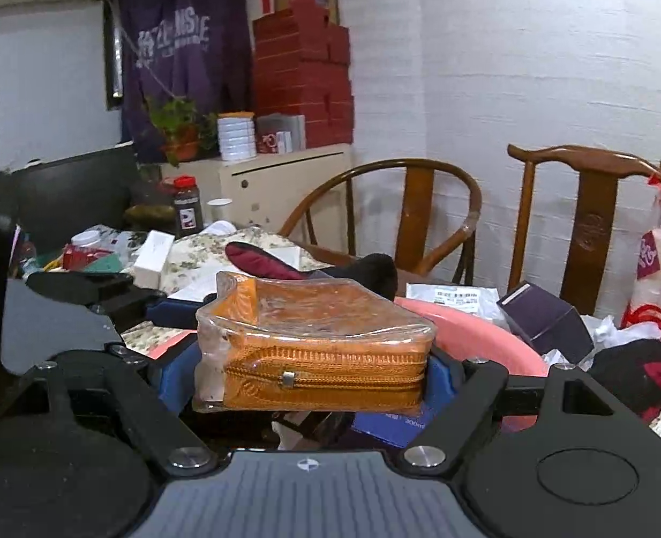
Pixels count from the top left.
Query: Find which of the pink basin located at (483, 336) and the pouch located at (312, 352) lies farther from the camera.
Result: the pink basin
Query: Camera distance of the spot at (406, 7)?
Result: 1.279 m
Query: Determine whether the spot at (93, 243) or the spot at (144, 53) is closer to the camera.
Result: the spot at (93, 243)
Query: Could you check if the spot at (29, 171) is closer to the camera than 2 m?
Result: yes
